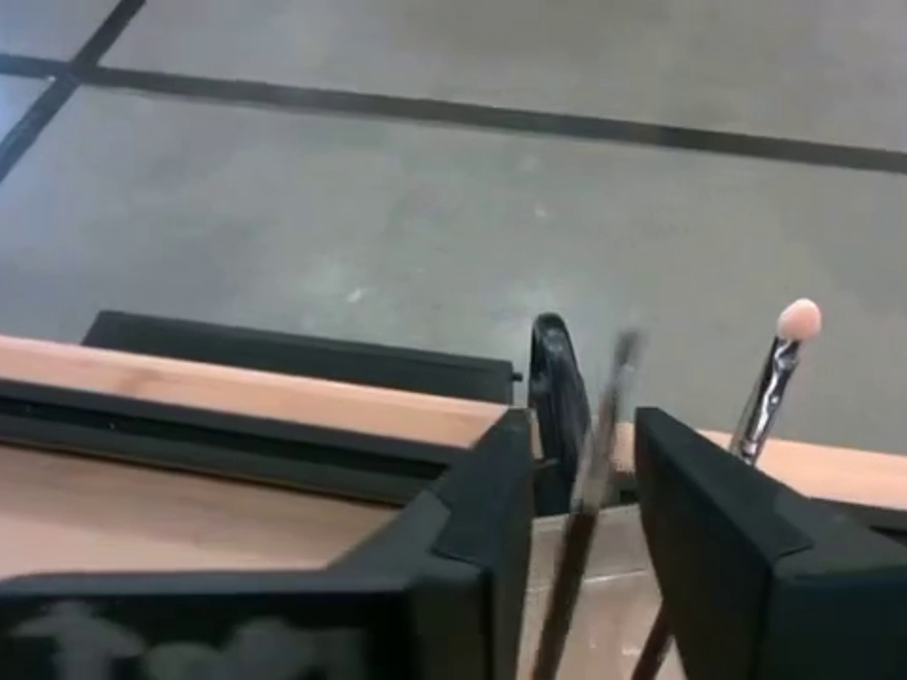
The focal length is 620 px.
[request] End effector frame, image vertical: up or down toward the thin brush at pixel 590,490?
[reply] Down.
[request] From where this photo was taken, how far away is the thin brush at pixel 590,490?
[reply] 17.3 cm.
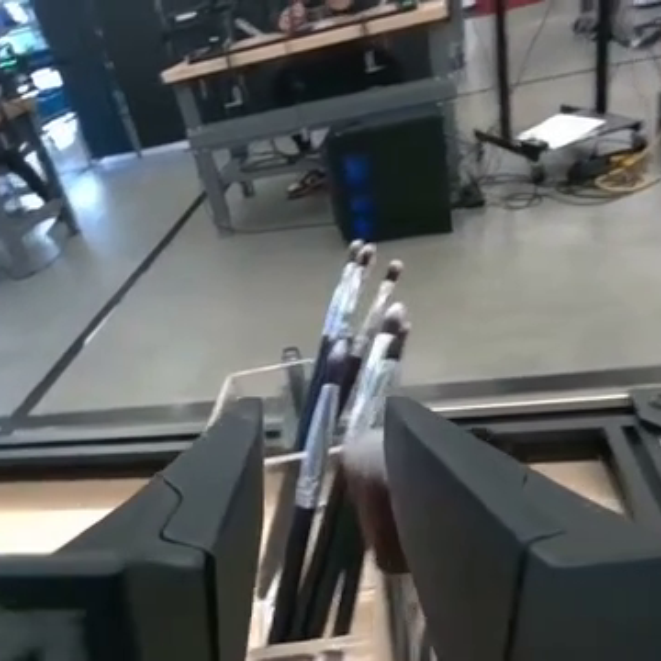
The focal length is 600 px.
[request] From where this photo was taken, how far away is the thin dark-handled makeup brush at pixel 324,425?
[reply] 19.2 cm.
